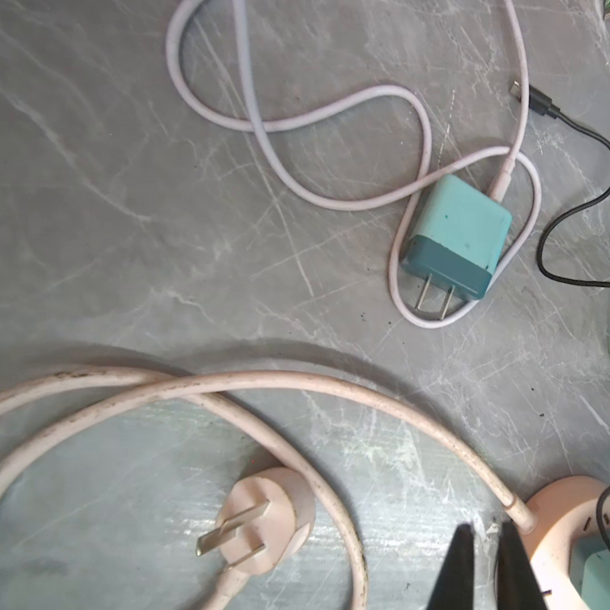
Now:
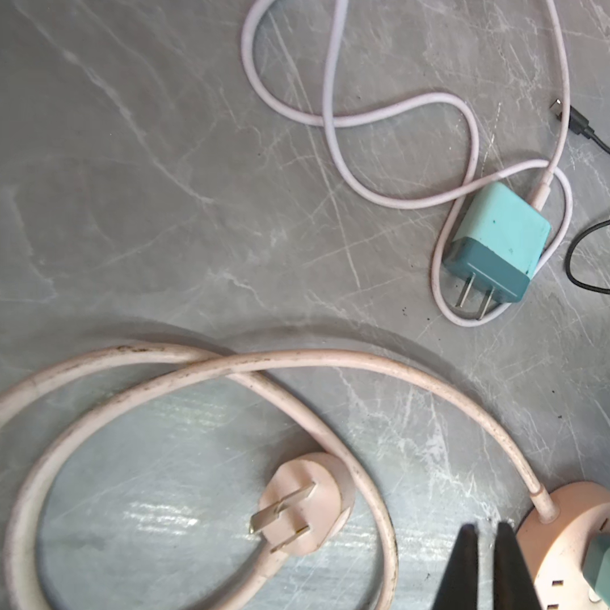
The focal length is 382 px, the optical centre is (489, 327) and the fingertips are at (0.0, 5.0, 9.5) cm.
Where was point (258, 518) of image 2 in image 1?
[209, 539]
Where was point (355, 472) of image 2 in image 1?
[316, 486]
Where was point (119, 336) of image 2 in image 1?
[64, 362]
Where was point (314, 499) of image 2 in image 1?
[269, 516]
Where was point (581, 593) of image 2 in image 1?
[573, 599]
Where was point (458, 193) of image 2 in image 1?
[411, 189]
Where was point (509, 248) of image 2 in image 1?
[465, 243]
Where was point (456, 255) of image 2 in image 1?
[410, 254]
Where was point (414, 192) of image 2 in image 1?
[365, 192]
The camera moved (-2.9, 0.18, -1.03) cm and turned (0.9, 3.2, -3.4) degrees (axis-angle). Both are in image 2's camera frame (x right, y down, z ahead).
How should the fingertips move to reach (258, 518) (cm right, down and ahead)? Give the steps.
In image 1: (209, 539)
Lens distortion: small
Without the rotation = (209, 539) rotated by (-0.9, -3.2, 3.4) degrees = (159, 538)
Shift in x = 159 − 258 = -99 px
Pixels from centre = 159 − 489 = -330 px
Depth = (focal length × move right − pixels from centre × move ahead) / shift = (382 × (-2.9) − (-330) × (-1.03)) / (-99) = (-1107.8 − 339.9) / (-99) = -1447.7 / (-99) = 14.6 cm
Right of the camera ≈ -8.8 cm
Down from the camera ≈ 6.9 cm
From the fingertips = (right, down, depth) − fingertips = (-8.8, 6.9, 14.6) − (0.0, 5.0, 9.5) = (-8.8, 1.9, 5.1) cm
Would the fingertips close on that exact spot? no
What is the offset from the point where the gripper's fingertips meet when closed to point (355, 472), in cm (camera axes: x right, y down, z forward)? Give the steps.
In image 1: (316, 486)
Lens distortion: small
Without the rotation = (316, 486) rotated by (-0.9, -3.2, 3.4) degrees = (279, 486)
Shift in x = 279 − 355 = -76 px
Pixels from centre = 279 − 489 = -210 px
Depth = (focal length × move right − pixels from centre × move ahead) / shift = (382 × (-2.9) − (-210) × (-1.03)) / (-76) = (-1107.8 − 216.3) / (-76) = -1324.1 / (-76) = 17.4 cm
Right of the camera ≈ -6.1 cm
Down from the camera ≈ 6.2 cm
From the fingertips = (right, down, depth) − fingertips = (-6.1, 6.2, 17.4) − (0.0, 5.0, 9.5) = (-6.1, 1.2, 7.9) cm
Would the fingertips close on that exact spot? no
